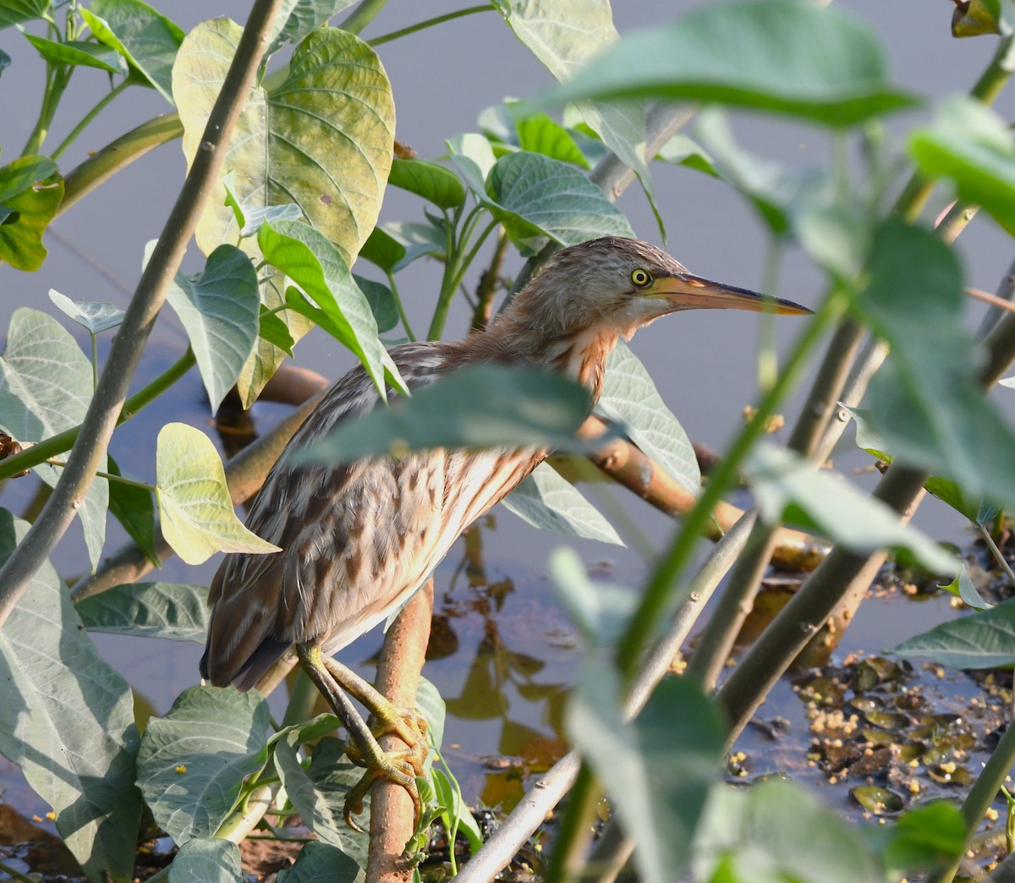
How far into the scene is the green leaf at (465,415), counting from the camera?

It's about 54.9 cm away.

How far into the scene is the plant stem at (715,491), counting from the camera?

It's about 55.1 cm away.

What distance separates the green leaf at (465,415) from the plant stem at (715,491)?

Around 8.2 cm.

